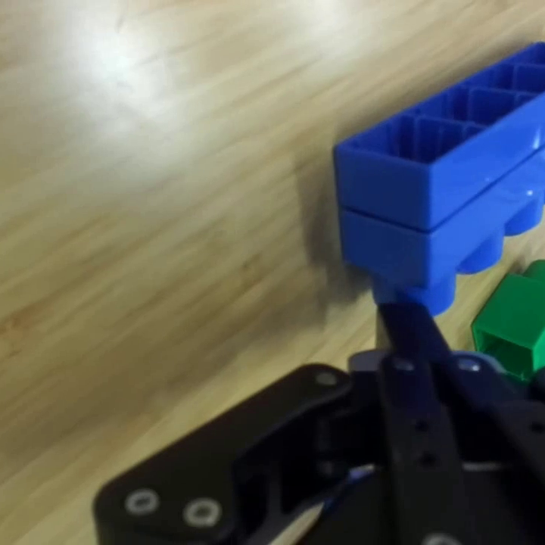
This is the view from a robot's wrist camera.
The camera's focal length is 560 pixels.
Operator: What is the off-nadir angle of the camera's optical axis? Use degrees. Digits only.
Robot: 49
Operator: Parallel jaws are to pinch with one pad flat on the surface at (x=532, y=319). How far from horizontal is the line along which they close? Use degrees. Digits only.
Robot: 3
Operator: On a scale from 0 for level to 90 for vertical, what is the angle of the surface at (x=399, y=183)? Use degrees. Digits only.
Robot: 88
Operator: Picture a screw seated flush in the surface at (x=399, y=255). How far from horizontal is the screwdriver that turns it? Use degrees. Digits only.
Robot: 3
